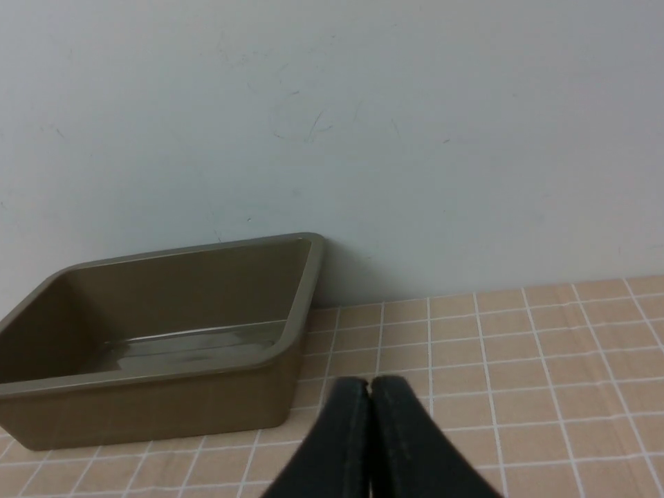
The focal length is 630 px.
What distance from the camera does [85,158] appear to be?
0.651 metres

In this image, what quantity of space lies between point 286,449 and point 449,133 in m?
0.314

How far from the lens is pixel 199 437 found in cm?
53.2

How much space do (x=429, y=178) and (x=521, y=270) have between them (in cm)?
13.8

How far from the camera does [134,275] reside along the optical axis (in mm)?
675

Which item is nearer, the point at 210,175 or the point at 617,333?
the point at 617,333

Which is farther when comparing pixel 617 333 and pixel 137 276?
pixel 137 276

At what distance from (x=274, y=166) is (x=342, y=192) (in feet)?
0.238

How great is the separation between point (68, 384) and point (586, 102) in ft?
1.592

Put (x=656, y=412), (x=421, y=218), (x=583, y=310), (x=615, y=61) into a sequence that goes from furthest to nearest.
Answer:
1. (x=421, y=218)
2. (x=583, y=310)
3. (x=615, y=61)
4. (x=656, y=412)

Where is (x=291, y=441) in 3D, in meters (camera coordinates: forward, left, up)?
(0.503, 0.032, -0.155)

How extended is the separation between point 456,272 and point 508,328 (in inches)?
3.61

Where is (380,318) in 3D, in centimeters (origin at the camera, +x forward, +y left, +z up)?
(64.0, -4.9, -7.1)

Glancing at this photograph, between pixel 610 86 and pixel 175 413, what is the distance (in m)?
0.459

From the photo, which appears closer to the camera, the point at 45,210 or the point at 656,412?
the point at 656,412

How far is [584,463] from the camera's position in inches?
16.68

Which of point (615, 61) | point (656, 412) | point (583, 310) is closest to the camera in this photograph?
point (656, 412)

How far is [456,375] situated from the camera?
1.760ft

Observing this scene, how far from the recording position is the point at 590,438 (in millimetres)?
442

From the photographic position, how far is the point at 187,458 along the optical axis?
0.510m

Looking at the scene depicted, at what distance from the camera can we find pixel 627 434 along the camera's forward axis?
439 millimetres

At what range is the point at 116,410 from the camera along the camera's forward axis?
510 millimetres

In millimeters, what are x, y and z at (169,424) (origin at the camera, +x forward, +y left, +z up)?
(520, 134, -145)
